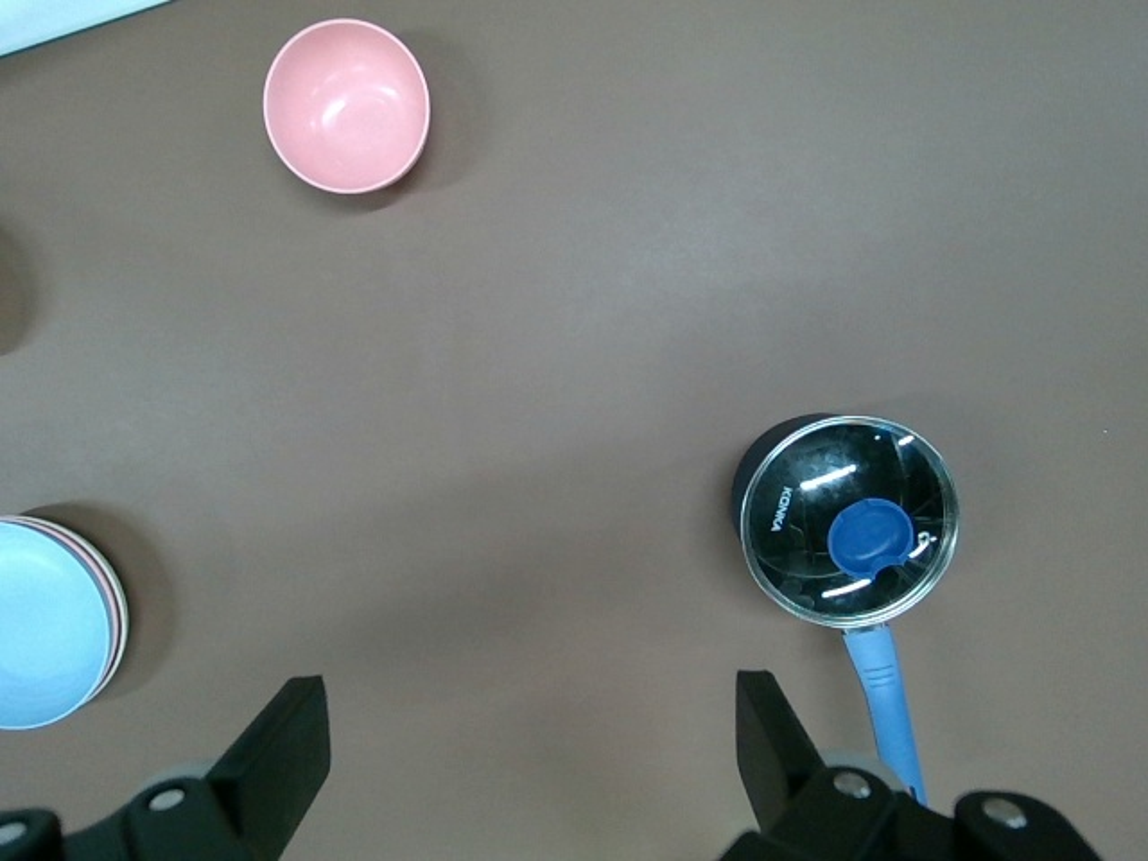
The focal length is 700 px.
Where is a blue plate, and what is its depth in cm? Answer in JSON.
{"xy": [47, 625], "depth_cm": 63.4}
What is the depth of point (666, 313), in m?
0.61
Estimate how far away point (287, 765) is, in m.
0.13
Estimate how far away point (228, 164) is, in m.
0.61
